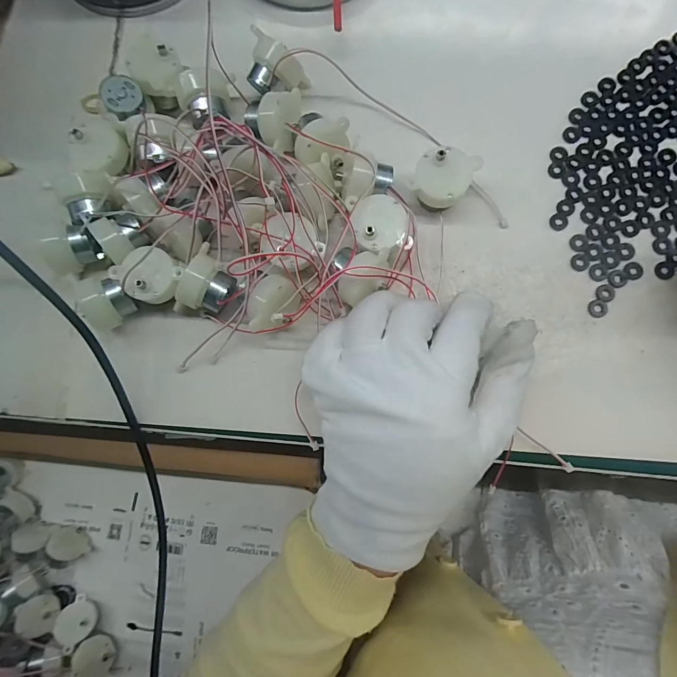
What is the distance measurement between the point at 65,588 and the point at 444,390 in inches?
17.26

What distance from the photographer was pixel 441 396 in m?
0.175

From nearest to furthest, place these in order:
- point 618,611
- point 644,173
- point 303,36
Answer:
point 618,611 → point 644,173 → point 303,36

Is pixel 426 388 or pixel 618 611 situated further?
pixel 618 611

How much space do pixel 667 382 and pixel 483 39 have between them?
0.243m

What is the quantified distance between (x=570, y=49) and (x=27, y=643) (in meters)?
0.630

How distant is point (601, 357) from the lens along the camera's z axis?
0.222 meters

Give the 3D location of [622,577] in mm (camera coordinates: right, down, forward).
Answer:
(171, 144, 230)

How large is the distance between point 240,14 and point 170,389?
260 millimetres

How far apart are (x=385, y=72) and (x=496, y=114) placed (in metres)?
0.080

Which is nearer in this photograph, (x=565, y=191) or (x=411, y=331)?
(x=411, y=331)

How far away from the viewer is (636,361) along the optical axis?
0.220 m

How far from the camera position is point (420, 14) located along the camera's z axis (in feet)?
0.842

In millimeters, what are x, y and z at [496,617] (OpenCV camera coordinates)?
(85, 151, 206)

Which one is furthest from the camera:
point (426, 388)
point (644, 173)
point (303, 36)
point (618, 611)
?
point (303, 36)

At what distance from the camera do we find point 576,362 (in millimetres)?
223

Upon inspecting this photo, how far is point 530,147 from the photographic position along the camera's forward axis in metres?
0.241

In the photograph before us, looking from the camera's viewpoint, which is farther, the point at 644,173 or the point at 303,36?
the point at 303,36

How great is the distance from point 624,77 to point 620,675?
0.329m

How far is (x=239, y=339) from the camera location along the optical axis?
0.793 ft

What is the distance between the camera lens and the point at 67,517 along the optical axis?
1.273 feet

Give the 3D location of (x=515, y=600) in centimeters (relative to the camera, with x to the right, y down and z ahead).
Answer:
(10.7, 15.8, 23.0)

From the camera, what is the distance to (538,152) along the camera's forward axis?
0.791 ft
